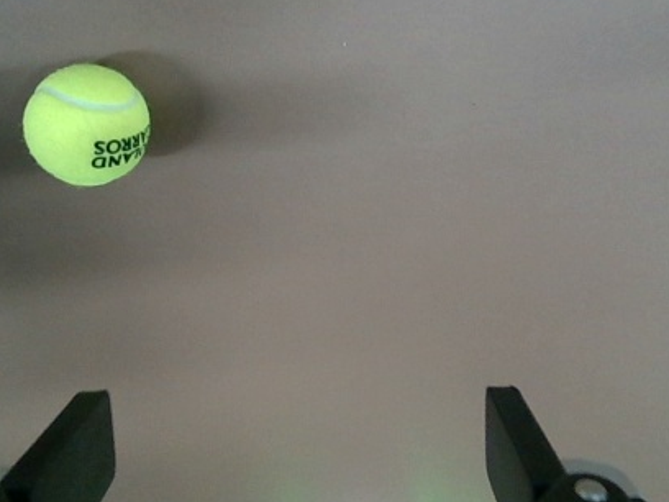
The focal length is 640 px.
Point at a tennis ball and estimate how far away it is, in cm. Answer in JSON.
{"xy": [84, 115], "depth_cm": 33.8}
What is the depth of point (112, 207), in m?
0.425
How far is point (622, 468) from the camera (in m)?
0.592
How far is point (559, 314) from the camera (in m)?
0.497
